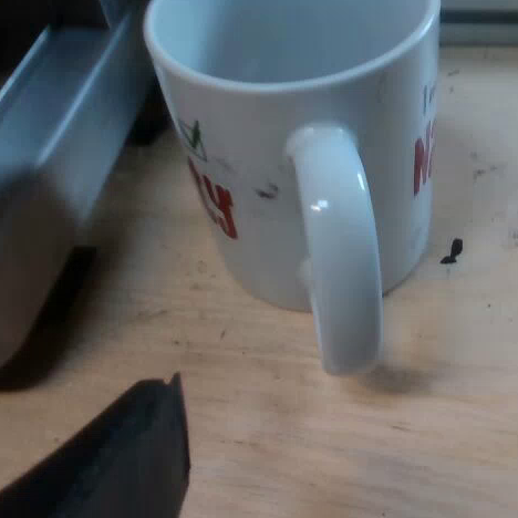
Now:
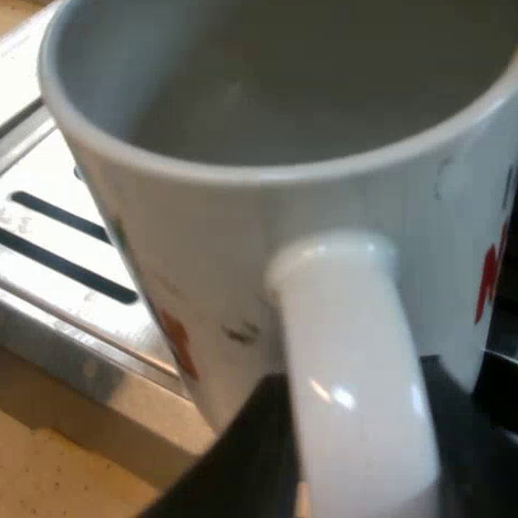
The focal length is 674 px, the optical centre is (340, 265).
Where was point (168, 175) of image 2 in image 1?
moved
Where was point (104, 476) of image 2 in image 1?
out of view
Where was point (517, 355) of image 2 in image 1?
out of view
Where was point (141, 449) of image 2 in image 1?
out of view
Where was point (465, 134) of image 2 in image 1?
moved
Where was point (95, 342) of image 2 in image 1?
out of view
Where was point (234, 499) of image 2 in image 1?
on the gripper
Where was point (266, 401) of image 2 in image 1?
on the gripper
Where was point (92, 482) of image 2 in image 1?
out of view
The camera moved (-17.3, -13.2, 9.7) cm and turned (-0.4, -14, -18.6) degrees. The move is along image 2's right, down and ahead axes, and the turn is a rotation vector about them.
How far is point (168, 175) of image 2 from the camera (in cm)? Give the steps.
Match in image 1: it moved, so can't triangulate
Estimated depth ≈ 9.5 cm
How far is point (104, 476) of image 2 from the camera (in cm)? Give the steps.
Match in image 1: out of view, so can't triangulate
Estimated depth ≈ 22.3 cm
